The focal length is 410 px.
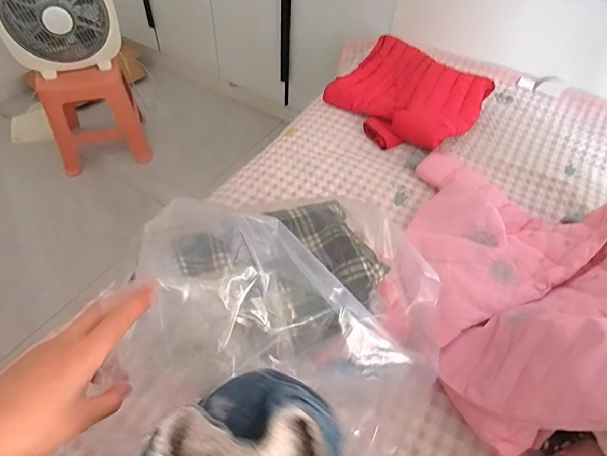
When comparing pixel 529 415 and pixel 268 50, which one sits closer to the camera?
pixel 529 415

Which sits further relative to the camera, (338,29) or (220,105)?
(220,105)

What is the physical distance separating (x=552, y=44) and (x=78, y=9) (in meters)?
1.45

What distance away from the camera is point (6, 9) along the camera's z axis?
121.8 centimetres

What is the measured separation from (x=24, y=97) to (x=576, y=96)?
2.29 metres

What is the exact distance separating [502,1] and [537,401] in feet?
3.61

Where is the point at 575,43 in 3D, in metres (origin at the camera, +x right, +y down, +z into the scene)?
(0.747, -0.507, 1.116)

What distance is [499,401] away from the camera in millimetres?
541

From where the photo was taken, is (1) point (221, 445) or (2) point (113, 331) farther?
(2) point (113, 331)

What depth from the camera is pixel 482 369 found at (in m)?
0.58

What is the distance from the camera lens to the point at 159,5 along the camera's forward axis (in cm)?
185.9

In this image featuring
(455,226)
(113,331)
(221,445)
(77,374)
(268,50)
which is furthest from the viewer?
(268,50)

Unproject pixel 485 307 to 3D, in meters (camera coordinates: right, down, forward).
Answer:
(0.286, 0.125, 0.636)

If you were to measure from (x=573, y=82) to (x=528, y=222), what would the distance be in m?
0.60

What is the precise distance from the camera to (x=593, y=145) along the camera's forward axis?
1058 millimetres

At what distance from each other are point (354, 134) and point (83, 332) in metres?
0.86

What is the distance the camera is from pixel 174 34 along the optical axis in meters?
1.92

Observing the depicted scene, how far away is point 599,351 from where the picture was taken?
0.48m

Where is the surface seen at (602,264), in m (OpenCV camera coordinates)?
(0.491, 0.059, 0.666)

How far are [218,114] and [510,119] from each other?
1.37 meters

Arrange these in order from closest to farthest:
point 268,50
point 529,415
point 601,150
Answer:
point 529,415, point 601,150, point 268,50

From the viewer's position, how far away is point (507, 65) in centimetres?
121.7

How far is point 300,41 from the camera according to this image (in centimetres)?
152.9
